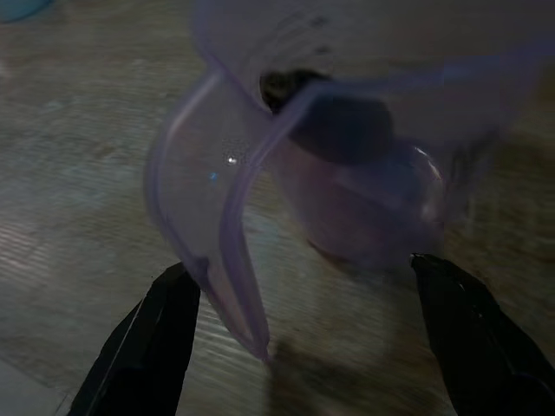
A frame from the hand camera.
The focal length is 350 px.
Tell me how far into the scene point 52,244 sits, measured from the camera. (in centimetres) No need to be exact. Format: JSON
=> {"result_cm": 20}
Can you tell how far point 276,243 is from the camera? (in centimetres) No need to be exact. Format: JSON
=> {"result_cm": 16}
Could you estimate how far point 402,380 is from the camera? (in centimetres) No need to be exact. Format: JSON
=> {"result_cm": 12}
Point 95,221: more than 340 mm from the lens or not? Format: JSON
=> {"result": false}
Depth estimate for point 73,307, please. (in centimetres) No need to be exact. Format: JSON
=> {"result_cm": 17}
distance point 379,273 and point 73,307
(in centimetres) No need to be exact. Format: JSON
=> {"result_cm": 14}
